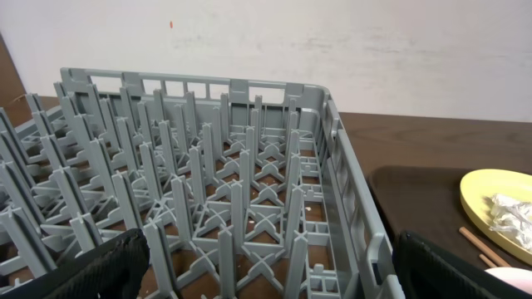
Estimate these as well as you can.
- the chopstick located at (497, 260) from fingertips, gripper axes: 0.24 m to the right, then 0.16 m down, then 0.13 m forward.
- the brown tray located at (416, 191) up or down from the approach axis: Down.
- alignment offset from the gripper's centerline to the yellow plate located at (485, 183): 0.31 m to the right, then 0.14 m down.
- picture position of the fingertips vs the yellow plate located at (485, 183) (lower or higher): Lower.
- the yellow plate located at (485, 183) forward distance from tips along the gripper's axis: 0.25 m.
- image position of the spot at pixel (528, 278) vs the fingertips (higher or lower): Lower.
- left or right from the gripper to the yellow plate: Right.
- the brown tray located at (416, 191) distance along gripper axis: 0.25 m.
